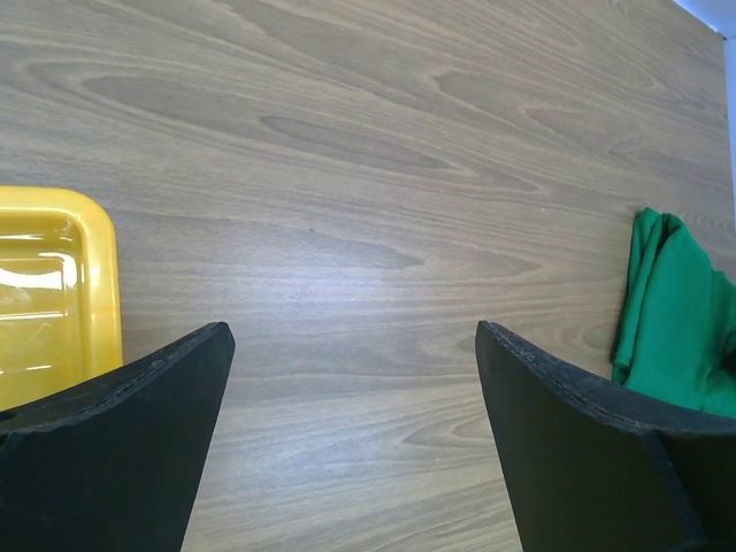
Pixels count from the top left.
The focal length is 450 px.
Prompt: What's the distance from my viewpoint to pixel x=519, y=196? (Unit: mm)
Response: about 402mm

Prompt: Find the distance between pixel x=182, y=128 and the camera. (Unit: mm)
Response: about 258mm

Prompt: How far is pixel x=268, y=159 from me, looking through this camera? (Unit: mm)
Response: about 284mm

Prompt: Which is nearer to the camera, would you say: pixel x=61, y=292 or pixel x=351, y=107?
Response: pixel x=61, y=292

Prompt: Looking at this photo, what's the depth of pixel x=212, y=454? (Unit: mm)
Response: about 253mm

Prompt: So is pixel x=186, y=352 further from the camera than 50mm, would you say? (yes/no)
Response: yes

Prompt: Pixel x=182, y=128 from pixel x=212, y=454, distance? (Unit: mm)
Response: about 188mm

